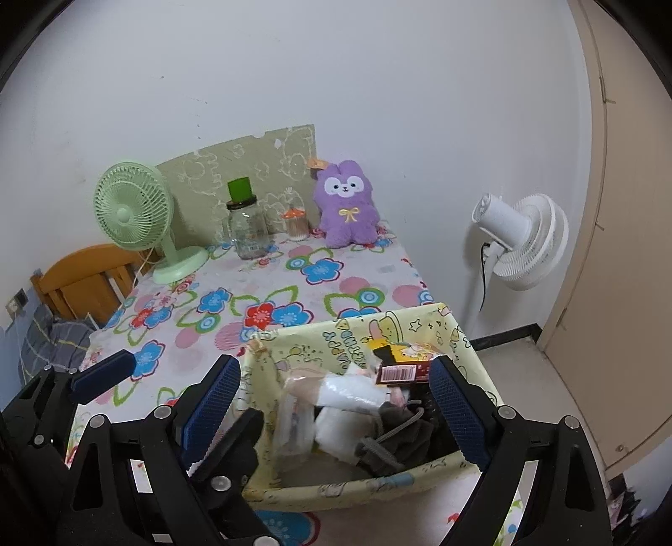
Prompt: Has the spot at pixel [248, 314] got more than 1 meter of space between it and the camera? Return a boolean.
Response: False

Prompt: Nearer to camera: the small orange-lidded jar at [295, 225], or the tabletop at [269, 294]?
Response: The tabletop is nearer.

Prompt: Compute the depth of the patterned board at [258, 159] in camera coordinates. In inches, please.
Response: Estimated at 23 inches.

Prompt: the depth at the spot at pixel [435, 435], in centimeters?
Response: I'd say 18 centimeters.

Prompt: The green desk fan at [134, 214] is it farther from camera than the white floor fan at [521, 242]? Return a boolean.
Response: False

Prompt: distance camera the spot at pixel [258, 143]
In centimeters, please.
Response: It's about 57 centimeters away.

